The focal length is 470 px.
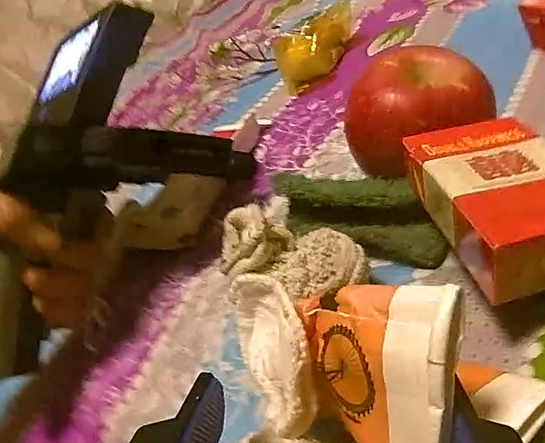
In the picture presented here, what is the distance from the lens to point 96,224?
0.238 m

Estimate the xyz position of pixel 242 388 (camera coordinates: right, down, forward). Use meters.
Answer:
(-0.014, 0.071, 0.191)

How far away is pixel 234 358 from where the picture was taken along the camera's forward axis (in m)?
0.206

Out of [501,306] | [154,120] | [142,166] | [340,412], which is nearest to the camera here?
[340,412]

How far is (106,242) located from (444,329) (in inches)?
7.99

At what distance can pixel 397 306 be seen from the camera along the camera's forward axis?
0.101m

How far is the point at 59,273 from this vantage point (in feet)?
0.743

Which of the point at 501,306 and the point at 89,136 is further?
the point at 89,136

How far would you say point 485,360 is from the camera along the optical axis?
0.477ft

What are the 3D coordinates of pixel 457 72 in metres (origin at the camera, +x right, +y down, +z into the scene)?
(0.086, -0.072, 0.203)

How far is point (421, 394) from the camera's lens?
0.306ft

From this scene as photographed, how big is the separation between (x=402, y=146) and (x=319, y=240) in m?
0.068

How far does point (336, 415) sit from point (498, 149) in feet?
0.386

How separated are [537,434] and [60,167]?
227 mm

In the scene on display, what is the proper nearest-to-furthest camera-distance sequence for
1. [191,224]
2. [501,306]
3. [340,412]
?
[340,412]
[501,306]
[191,224]

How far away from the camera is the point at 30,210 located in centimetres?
20.8

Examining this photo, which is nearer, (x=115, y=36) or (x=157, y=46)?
(x=115, y=36)

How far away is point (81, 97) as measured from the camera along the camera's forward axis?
0.733 feet

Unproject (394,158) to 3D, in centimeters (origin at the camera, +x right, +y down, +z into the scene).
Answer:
(5.6, -3.0, 21.1)

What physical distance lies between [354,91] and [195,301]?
0.453 feet

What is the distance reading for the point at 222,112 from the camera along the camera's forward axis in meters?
0.450

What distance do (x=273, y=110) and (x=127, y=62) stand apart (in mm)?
171

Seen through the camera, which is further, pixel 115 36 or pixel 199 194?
pixel 199 194
